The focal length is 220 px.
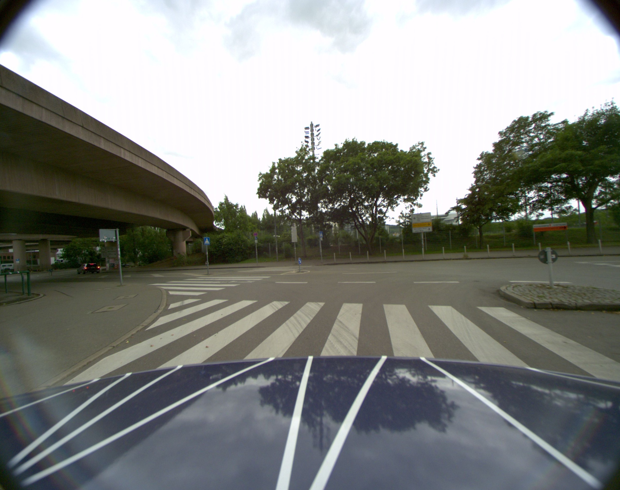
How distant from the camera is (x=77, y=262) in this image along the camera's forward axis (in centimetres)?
7037

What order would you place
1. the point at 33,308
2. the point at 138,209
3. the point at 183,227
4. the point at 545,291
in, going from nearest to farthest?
the point at 545,291 < the point at 33,308 < the point at 138,209 < the point at 183,227

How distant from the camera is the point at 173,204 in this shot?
27.3 metres

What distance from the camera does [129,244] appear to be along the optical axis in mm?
63999

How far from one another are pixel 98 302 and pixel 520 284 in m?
14.9

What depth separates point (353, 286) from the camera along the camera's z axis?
29.4 ft

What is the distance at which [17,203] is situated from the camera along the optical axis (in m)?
12.7

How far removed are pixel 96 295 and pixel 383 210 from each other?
1082 inches

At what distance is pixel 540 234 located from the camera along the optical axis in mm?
24067

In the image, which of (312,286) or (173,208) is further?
(173,208)

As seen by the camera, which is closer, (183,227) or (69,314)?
(69,314)

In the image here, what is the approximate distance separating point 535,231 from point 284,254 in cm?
2813

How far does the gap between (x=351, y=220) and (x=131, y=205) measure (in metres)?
23.4

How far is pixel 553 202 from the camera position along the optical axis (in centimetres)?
1965

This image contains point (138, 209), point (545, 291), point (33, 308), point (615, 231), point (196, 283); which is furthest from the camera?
point (615, 231)

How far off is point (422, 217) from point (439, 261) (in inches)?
306

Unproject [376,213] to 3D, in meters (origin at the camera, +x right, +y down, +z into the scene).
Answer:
(7.30, -3.84, 24.27)

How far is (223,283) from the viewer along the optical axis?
11.9 m

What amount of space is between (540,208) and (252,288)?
97.2 ft

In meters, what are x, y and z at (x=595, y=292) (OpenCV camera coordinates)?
(8.14, 1.29, 6.24)

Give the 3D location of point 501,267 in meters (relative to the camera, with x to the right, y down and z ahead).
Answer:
(10.65, 1.14, 12.20)

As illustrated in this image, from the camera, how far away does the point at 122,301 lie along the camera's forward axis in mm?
7529
